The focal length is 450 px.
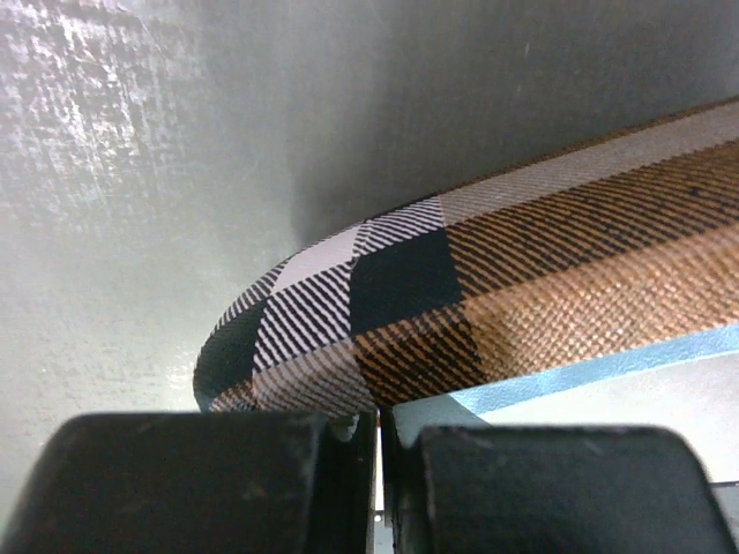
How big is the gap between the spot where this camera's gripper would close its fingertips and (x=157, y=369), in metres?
0.079

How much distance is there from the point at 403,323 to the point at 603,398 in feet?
0.579

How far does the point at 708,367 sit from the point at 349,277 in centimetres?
19.8

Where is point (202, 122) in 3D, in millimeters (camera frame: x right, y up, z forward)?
(-41, 36, 105)

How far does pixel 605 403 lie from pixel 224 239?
7.18 inches

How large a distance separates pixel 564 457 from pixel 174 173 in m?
0.110

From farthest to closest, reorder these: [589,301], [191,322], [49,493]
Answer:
[191,322] > [589,301] > [49,493]

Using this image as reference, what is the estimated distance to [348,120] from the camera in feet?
0.358

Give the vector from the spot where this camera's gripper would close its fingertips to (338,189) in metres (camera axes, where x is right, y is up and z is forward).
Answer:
(-0.011, 0.043, -0.028)

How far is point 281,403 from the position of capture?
7.4 centimetres

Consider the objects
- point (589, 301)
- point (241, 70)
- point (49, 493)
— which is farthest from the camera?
point (241, 70)

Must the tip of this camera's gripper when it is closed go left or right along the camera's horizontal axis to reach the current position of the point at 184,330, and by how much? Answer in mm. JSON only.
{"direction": "left", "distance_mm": 63}

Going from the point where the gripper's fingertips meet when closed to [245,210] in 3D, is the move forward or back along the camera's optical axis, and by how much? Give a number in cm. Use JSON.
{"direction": "back", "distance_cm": 2.8}

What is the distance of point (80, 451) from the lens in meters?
0.033

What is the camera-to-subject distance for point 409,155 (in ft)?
0.383

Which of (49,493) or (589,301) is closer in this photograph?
(49,493)

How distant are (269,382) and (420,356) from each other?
25mm

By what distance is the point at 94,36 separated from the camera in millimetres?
92

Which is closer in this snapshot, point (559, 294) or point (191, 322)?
point (559, 294)

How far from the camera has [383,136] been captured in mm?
113

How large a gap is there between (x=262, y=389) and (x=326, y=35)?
2.94 inches

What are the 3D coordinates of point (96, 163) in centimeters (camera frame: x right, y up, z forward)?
(-6.8, 2.8, 10.8)

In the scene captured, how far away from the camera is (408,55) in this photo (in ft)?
0.332

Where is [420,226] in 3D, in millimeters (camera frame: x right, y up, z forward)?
(8, 9, 78)

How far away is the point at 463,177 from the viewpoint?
0.403 feet

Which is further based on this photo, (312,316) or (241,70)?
(241,70)

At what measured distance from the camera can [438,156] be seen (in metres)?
0.118
